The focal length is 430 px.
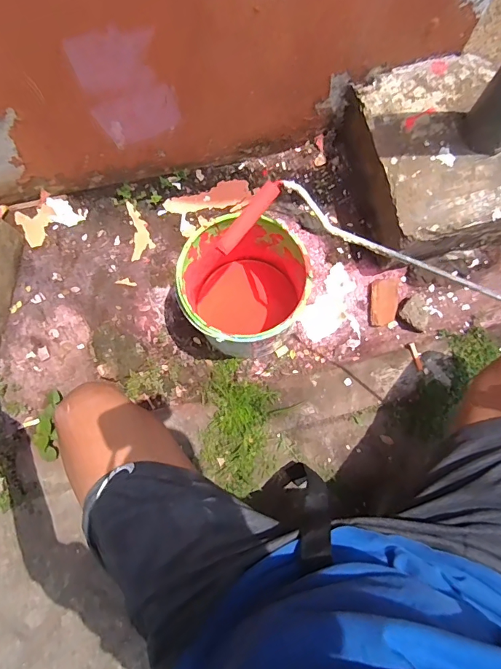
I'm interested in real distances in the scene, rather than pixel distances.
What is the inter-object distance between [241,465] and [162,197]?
0.508m

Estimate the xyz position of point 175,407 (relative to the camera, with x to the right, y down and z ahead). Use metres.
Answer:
(-0.128, 0.124, 0.730)

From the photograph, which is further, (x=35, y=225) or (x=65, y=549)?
(x=35, y=225)

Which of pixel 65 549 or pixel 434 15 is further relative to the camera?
pixel 65 549

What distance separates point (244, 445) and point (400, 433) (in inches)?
10.22

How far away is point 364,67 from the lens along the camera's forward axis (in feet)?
2.171

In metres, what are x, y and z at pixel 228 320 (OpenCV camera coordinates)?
(-0.038, -0.025, 0.737)

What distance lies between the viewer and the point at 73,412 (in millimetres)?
521

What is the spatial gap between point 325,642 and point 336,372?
1.504ft

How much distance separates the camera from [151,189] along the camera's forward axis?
2.656ft

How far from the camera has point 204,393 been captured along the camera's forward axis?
28.58 inches

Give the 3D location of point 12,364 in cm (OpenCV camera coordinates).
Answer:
(-42.0, 5.3, 75.4)

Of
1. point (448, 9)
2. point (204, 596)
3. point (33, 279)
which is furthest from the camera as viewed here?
point (33, 279)

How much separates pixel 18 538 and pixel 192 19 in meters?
0.790

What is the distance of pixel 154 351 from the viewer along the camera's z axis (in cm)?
75.5

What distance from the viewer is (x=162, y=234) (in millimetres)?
802

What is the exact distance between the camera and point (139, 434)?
1.740ft

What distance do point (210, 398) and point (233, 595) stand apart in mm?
342

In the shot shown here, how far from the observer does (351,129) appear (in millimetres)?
742

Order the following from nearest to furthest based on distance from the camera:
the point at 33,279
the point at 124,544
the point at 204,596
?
the point at 204,596, the point at 124,544, the point at 33,279

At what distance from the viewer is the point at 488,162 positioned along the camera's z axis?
64.0 centimetres

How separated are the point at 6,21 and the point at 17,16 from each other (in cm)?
1.4
